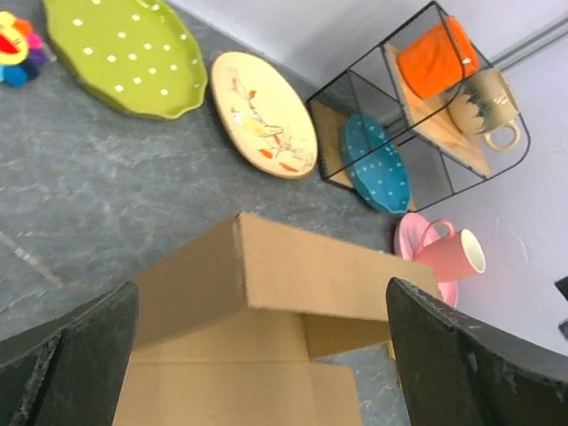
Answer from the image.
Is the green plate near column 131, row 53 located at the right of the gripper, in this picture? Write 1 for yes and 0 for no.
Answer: 0
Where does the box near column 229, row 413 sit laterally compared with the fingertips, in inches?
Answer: left by 1.3 inches
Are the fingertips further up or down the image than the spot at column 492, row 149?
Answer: down
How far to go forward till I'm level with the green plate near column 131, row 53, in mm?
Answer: 393 millimetres
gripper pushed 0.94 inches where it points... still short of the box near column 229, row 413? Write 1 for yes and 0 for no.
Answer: 1
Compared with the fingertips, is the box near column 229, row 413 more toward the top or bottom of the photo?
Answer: bottom
